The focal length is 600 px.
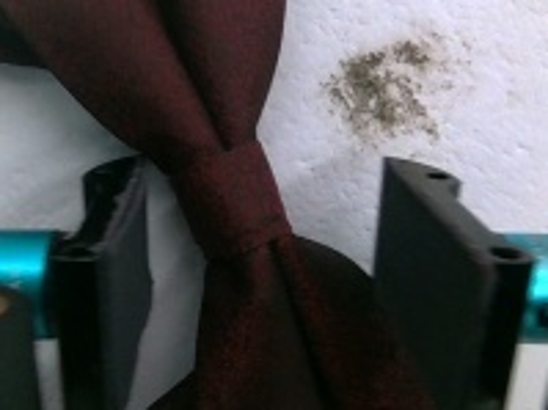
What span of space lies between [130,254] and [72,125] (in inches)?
1.60

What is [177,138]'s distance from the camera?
0.290 feet

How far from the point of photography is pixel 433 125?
12.2 cm

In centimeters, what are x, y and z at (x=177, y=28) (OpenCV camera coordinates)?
(-1.6, -3.0, 9.8)

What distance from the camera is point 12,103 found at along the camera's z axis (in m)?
0.107

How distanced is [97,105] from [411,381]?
0.063m

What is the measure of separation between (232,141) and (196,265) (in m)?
0.032

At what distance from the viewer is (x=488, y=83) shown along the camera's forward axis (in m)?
0.124

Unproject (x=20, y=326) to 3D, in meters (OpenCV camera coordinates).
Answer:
(-0.026, 0.012, 0.059)

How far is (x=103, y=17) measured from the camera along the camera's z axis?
0.301 ft

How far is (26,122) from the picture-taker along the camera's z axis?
10.7 centimetres

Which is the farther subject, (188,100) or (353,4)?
(353,4)

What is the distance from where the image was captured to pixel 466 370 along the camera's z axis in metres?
0.072

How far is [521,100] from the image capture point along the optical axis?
12.5 cm

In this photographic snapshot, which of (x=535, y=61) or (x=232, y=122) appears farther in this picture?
(x=535, y=61)

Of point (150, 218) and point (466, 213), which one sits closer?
point (466, 213)

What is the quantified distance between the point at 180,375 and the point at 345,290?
0.125 ft
